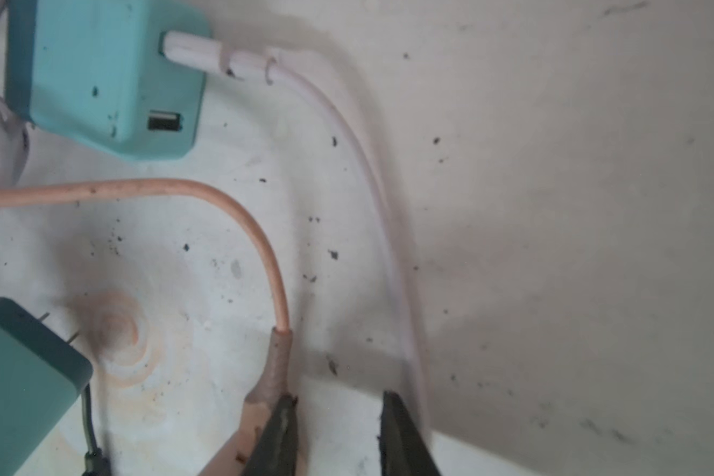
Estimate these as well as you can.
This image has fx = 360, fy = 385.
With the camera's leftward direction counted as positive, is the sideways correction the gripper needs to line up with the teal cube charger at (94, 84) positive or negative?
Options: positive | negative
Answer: positive
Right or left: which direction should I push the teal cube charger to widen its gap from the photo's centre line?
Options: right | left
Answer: left
